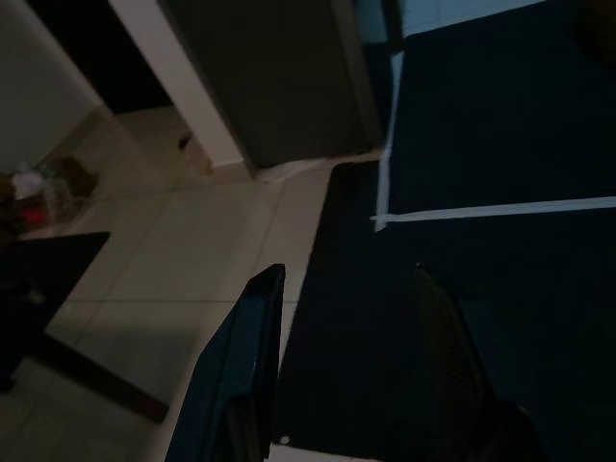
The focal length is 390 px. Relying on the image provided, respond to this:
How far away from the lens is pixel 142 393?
86.9 cm

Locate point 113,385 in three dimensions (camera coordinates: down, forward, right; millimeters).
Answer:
(324, 814, -401)

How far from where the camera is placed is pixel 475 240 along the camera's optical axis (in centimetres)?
93.2

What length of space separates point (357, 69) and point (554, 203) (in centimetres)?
61.3

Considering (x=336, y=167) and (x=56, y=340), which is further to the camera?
(x=336, y=167)

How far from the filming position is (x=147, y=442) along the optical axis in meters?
0.87

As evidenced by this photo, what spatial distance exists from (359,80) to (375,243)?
0.47 metres

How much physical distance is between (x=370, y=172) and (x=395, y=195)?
14.7 cm

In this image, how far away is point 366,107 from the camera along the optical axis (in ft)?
3.90

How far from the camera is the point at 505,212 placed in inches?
37.64

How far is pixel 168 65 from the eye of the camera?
119.7 cm

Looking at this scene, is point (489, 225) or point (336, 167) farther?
point (336, 167)

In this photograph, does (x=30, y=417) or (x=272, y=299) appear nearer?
(x=272, y=299)

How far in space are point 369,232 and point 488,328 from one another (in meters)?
1.00

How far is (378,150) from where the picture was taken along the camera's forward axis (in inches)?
50.99

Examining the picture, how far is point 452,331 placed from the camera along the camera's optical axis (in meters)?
0.08

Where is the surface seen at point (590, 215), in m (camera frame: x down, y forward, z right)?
(-0.029, 0.878, 0.628)
